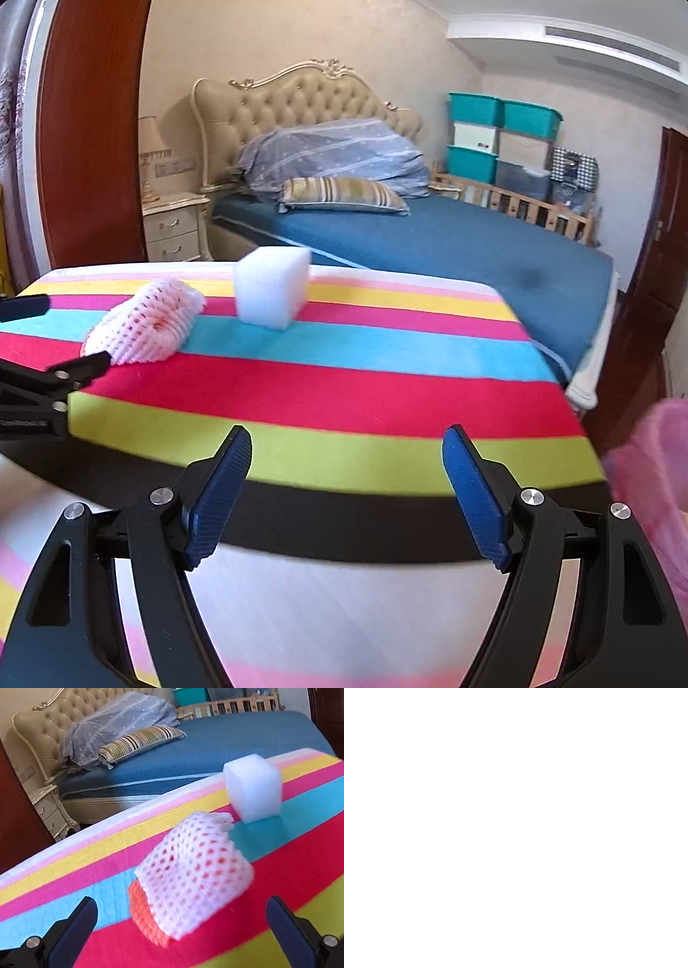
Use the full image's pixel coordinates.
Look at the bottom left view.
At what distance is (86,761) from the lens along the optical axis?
1.38 m

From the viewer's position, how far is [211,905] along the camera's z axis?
0.431 feet

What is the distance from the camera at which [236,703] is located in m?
2.63

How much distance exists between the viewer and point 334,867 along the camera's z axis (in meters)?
0.15

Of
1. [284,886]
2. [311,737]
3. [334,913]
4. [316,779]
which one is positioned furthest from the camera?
[311,737]

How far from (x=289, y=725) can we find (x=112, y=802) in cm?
132.5

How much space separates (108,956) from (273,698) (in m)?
3.31

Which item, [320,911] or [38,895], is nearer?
[320,911]

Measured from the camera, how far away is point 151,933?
0.499 ft

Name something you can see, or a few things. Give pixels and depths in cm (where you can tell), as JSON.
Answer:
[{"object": "foam block", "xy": [252, 788], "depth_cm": 20.3}, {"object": "tablecloth", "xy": [315, 888], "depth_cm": 14.0}, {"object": "foam net sleeve", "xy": [192, 875]}]

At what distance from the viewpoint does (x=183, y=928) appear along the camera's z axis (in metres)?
0.13

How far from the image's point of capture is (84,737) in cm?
136.2

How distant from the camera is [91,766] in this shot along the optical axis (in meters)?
1.38

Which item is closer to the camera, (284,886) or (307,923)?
(307,923)

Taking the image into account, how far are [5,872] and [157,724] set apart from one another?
181.1 centimetres

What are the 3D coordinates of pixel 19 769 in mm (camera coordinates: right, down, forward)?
(-1292, -518, 1340)

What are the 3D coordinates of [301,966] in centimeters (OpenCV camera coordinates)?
(5.2, 5.5, 5.7)

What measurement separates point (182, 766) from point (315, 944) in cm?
94.2
